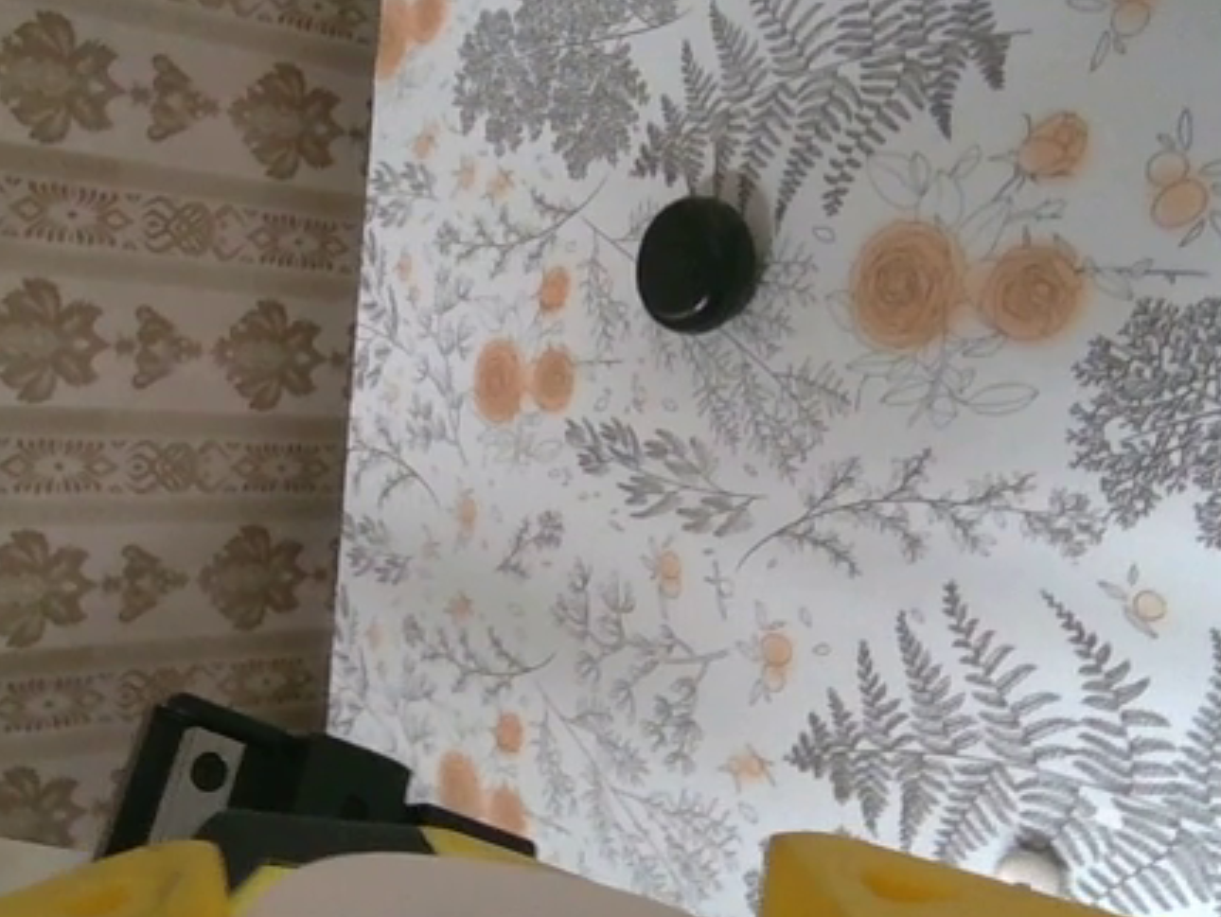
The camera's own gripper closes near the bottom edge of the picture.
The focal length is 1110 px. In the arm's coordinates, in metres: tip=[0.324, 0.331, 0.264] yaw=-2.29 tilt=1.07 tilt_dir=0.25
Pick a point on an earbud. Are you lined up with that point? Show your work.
Earbud: at (702, 262)
Going straight down, the gripper lands at: (496, 887)
Offset right in the image ≈ -0.195 m, after correcting for the viewing angle (in raw pixels, the point is right of the landing spot)
Offset up in the image ≈ 0.131 m
Image right, in the arm's axes = (cos(yaw), sin(yaw)) = (cos(-2.29), sin(-2.29)) = (-0.659, -0.752)
Image up, in the arm's axes = (-sin(yaw), cos(yaw)) = (0.752, -0.659)
Move = offset right × image right + offset up × image up = -0.195 × (-0.659, -0.752) + 0.131 × (0.752, -0.659) = (0.227, 0.060) m
Target = tip + move = (0.324, 0.331) + (0.227, 0.060) = (0.551, 0.391) m
Distance to move = √(0.227² + 0.060²) = 0.235 m
Lined up (within 0.02 m)? 0.235 ≥ 0.02, so no
